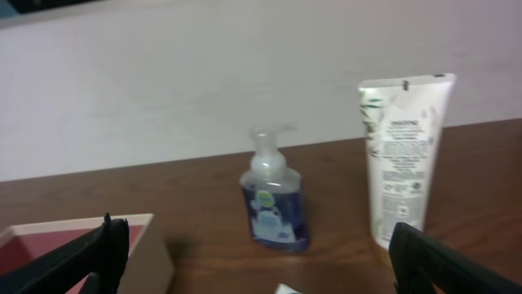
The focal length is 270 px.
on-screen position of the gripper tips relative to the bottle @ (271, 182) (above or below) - below
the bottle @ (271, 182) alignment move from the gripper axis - 13 mm right, then 94 mm down
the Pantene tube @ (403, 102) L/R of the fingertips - right
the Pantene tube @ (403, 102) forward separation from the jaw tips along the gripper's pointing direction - 158 mm
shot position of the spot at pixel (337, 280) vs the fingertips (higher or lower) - lower
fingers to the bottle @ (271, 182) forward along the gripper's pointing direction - 189 mm
